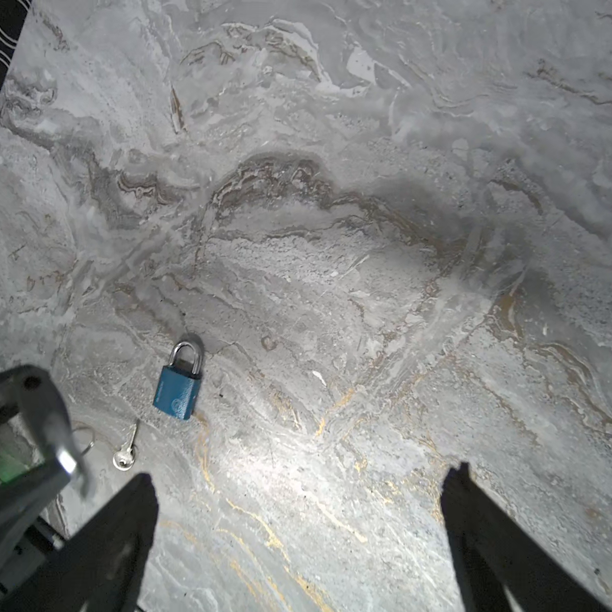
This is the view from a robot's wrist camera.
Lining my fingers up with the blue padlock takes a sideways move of 10.2 centimetres to the left.
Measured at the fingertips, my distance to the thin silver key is 29.1 centimetres.
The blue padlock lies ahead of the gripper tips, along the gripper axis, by 17.3 centimetres.
